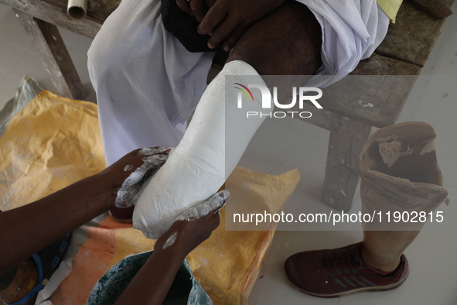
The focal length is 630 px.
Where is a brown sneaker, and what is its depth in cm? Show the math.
Location: (339, 272)
Edges: (285, 269), (406, 275)
Apparent size = √((406 - 285)² + (275 - 269)²) = 121 px
Physical size ≈ 28.3 cm
Depth = focal length · physical size / apparent size = 630 · 28.3 / 121 = 147.3 cm
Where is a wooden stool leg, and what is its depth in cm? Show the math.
Location: (343, 161)
Edges: (336, 209), (349, 118)
Apparent size = √((349 - 336)² + (209 - 118)²) = 92 px
Physical size ≈ 21.1 cm
Depth = focal length · physical size / apparent size = 630 · 21.1 / 92 = 144.5 cm
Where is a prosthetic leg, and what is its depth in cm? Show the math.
Location: (387, 195)
Edges: (331, 296), (431, 127)
Apparent size = √((431 - 331)² + (296 - 127)²) = 196 px
Physical size ≈ 41.6 cm
Depth = focal length · physical size / apparent size = 630 · 41.6 / 196 = 133.7 cm
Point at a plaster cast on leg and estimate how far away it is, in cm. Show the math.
Location: (201, 153)
Edges: (145, 235), (257, 73)
Apparent size = √((257 - 145)² + (235 - 73)²) = 197 px
Physical size ≈ 35.8 cm
Depth = focal length · physical size / apparent size = 630 · 35.8 / 197 = 114.5 cm
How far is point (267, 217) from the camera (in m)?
1.540
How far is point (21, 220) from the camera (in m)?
1.129
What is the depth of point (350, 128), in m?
1.369
